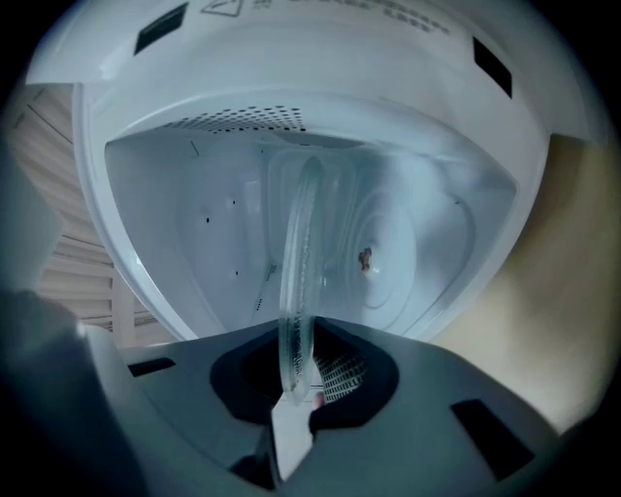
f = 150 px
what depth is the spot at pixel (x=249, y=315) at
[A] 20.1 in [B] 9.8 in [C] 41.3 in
[B]

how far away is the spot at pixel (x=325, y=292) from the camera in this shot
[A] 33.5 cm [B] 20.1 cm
[A]

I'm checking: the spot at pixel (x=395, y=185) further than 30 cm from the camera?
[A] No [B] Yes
[A]

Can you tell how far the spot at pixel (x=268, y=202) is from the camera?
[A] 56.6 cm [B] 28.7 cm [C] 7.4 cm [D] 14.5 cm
[B]

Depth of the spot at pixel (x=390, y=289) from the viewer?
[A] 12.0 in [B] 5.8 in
[B]

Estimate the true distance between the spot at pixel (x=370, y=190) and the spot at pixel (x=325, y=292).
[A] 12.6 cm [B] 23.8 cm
[B]

